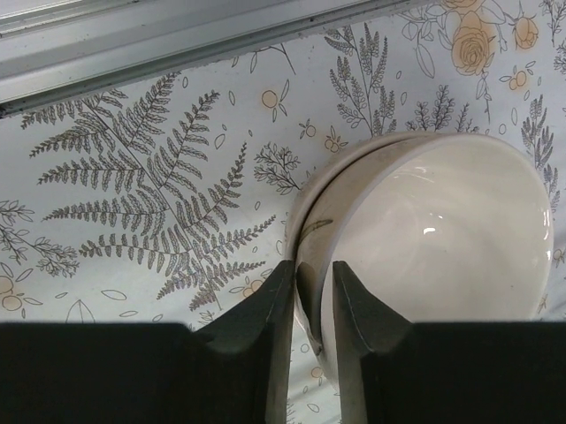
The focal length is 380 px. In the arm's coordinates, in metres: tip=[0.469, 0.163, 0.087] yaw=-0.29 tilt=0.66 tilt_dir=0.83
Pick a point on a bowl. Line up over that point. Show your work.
Bowl: at (430, 214)
Where the gripper would land: (276, 214)
Gap right in the image ≈ 0.076 m
Gap up in the image ≈ 0.003 m
Image right, in the arm's axes = (cos(yaw), sin(yaw)) = (cos(-0.29), sin(-0.29)) = (0.958, -0.286)
Image up, in the arm's axes = (-sin(yaw), cos(yaw)) = (0.286, 0.958)
Move = gap right · image right + gap up · image up = 0.076 · (0.958, -0.286) + 0.003 · (0.286, 0.958) = (0.074, -0.019) m
Target = tip + move = (0.469, 0.163) + (0.074, -0.019) = (0.543, 0.144) m
Length of the move = √(0.074² + (-0.019)²) = 0.076 m
Already lined up (within 0.02 m)? 0.076 ≥ 0.02, so no
